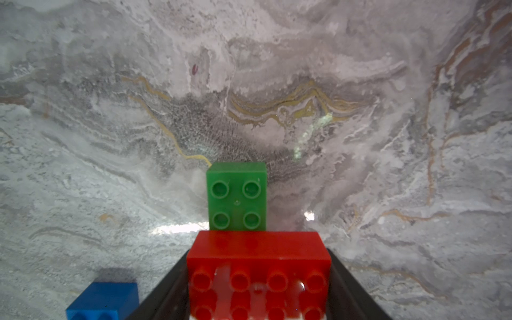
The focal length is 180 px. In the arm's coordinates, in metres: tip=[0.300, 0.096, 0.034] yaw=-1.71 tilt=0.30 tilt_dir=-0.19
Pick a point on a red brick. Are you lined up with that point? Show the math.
Red brick: pixel (259, 280)
Spot straight below the gripper: (257, 259)
Offset right in the picture ≈ 0.000 m
Offset up in the picture ≈ 0.004 m
Picture right, in the arm's axes = (cos(yaw), sin(yaw)) = (cos(-1.71), sin(-1.71)) = (-0.139, -0.990)
Picture up, in the arm's axes = (-sin(yaw), cos(yaw)) = (0.990, -0.139)
Move = offset right × picture right + offset up × picture up = 0.000 × (-0.139, -0.990) + 0.004 × (0.990, -0.139) = (0.004, -0.001) m
Target = tip + move = (0.300, 0.096) + (0.004, -0.001) = (0.304, 0.095) m
Distance to move = √(0.004² + (-0.001)²) = 0.004 m
Lined up (within 0.02 m)? 0.004 < 0.02, so yes
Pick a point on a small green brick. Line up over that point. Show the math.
Small green brick: pixel (236, 196)
Spot straight below the gripper: (257, 259)
Offset right in the picture ≈ -0.010 m
Offset up in the picture ≈ 0.031 m
Picture right, in the arm's axes = (cos(yaw), sin(yaw)) = (cos(-1.71), sin(-1.71)) = (-0.139, -0.990)
Picture up, in the arm's axes = (-sin(yaw), cos(yaw)) = (0.990, -0.139)
Move = offset right × picture right + offset up × picture up = -0.010 × (-0.139, -0.990) + 0.031 × (0.990, -0.139) = (0.032, 0.006) m
Target = tip + move = (0.300, 0.096) + (0.032, 0.006) = (0.332, 0.102) m
Distance to move = √(0.032² + 0.006²) = 0.033 m
Lined up already (within 0.02 m)? 0.033 ≥ 0.02, so no
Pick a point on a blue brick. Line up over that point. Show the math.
Blue brick: pixel (102, 300)
Spot straight below the gripper: (257, 259)
Offset right in the picture ≈ -0.100 m
Offset up in the picture ≈ -0.040 m
Picture right, in the arm's axes = (cos(yaw), sin(yaw)) = (cos(-1.71), sin(-1.71)) = (-0.139, -0.990)
Picture up, in the arm's axes = (-sin(yaw), cos(yaw)) = (0.990, -0.139)
Move = offset right × picture right + offset up × picture up = -0.100 × (-0.139, -0.990) + (-0.040) × (0.990, -0.139) = (-0.026, 0.105) m
Target = tip + move = (0.300, 0.096) + (-0.026, 0.105) = (0.274, 0.201) m
Distance to move = √((-0.026)² + 0.105²) = 0.108 m
Lined up already (within 0.02 m)? 0.108 ≥ 0.02, so no
